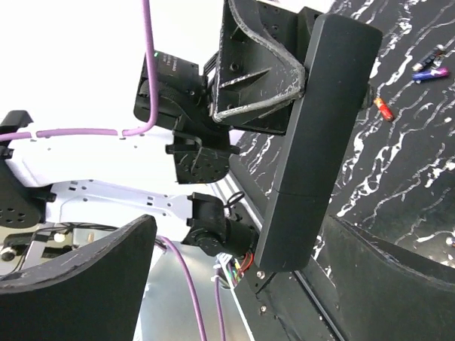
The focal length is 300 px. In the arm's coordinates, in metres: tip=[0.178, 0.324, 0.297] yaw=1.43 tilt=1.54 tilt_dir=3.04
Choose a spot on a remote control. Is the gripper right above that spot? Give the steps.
Remote control: at (320, 144)
Where the gripper would land: (451, 313)
Gap right in the picture ≈ 0.040 m, ignoring height (the point only appears left of the landing spot because of the viewpoint)
Gap up in the picture ≈ 0.042 m
Picture right, in the arm's axes = (cos(yaw), sin(yaw)) = (cos(1.43), sin(1.43)) = (0.140, 0.990)
Picture up, in the arm's axes = (-sin(yaw), cos(yaw)) = (-0.990, 0.140)
Move = gap right · picture right + gap up · picture up = 0.040 · (0.140, 0.990) + 0.042 · (-0.990, 0.140) = (-0.036, 0.045) m
Goal = tip + move = (0.178, 0.324) + (-0.036, 0.045) = (0.142, 0.369) m
Distance to move = √((-0.036)² + 0.045²) = 0.058 m
Lined up (within 0.02 m)? 0.058 ≥ 0.02, so no
